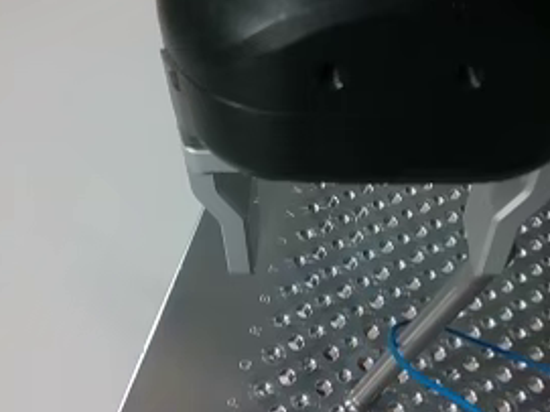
The image puts the spot at 262,346 at a depth of 33 cm.
Along the camera's viewing axis, the spot at 143,161 is 39 cm out.
The spot at 15,57 lies at a distance from the spot at 21,90 of about 3 cm.
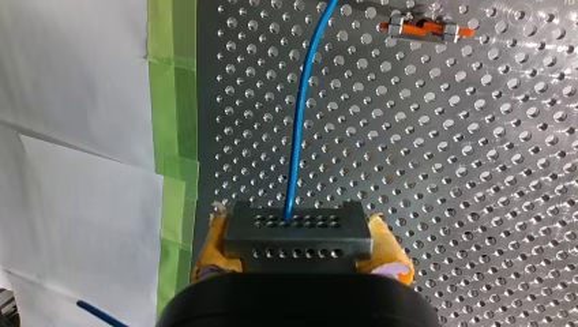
The image puts the spot at 157,143 at a depth of 43 cm.
Along the camera's viewing axis, the spot at 75,127 is 46 cm out.
The spot at 23,18 lies at a distance from the spot at 75,127 of about 12 cm.
